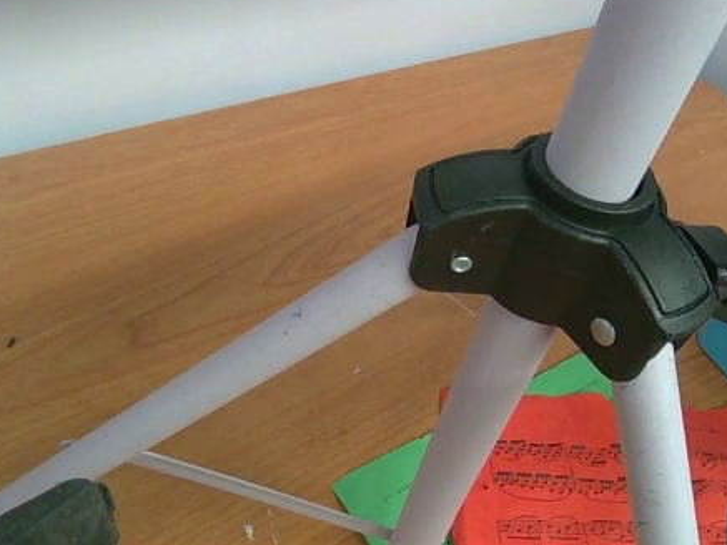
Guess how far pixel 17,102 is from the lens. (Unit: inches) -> 19.1 in or so.
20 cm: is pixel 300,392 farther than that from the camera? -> yes
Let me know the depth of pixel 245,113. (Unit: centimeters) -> Roughly 56.6 cm.
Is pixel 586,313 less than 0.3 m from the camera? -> yes
